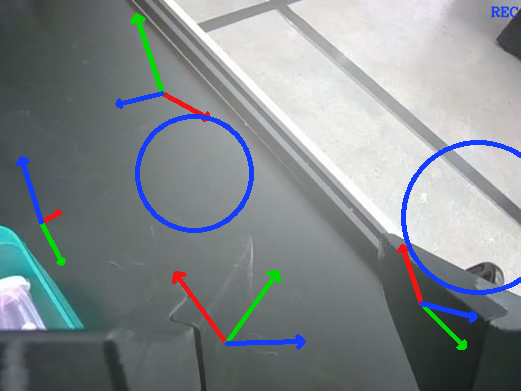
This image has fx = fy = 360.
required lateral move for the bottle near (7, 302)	left
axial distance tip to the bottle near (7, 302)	8.2 cm
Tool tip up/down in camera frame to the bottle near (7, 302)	down
